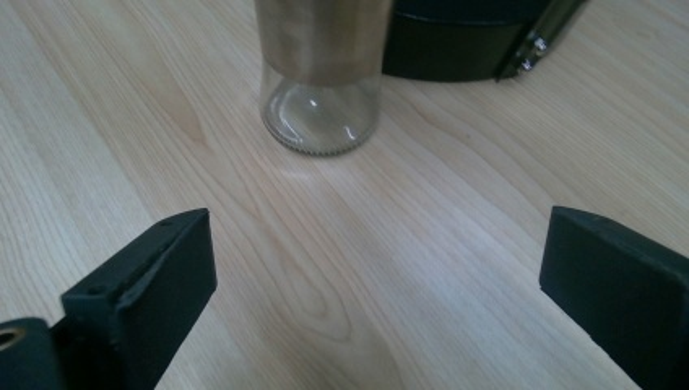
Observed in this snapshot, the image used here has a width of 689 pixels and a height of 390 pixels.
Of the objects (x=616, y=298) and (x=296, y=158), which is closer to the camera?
(x=616, y=298)

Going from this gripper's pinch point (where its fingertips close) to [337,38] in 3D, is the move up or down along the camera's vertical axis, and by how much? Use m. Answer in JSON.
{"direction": "up", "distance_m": 0.063}

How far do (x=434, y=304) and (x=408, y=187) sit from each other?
0.190 ft

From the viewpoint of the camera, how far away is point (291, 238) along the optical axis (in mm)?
162

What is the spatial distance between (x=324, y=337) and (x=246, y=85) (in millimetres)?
140

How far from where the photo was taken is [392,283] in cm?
15.7

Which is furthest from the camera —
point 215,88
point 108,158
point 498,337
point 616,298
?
point 215,88

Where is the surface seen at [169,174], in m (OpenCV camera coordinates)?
(-0.084, -0.010, 0.170)

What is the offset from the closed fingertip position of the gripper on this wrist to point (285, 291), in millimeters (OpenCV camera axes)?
(-34, 35, 39)

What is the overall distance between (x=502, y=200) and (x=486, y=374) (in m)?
0.083

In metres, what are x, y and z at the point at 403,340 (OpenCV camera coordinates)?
(0.025, 0.061, 0.147)

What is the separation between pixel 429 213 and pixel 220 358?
0.112 metres

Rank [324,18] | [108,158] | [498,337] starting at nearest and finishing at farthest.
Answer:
[324,18]
[498,337]
[108,158]

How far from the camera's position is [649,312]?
6.4cm

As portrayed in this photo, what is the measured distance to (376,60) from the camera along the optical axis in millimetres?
151

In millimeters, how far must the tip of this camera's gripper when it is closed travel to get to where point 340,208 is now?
59

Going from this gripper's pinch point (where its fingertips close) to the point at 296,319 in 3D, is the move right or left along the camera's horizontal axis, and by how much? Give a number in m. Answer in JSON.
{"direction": "left", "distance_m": 0.028}

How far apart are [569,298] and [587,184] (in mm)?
140

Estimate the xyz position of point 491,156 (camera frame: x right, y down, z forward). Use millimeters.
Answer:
(81, -21, 193)

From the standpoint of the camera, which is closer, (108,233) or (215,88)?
(108,233)

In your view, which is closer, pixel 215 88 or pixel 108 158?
pixel 108 158

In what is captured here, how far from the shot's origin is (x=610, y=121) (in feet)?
0.703

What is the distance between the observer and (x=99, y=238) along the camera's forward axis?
0.504ft

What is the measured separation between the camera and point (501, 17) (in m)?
0.180

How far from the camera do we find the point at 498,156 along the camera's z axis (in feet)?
0.635

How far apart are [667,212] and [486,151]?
100mm

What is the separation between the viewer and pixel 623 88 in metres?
0.228
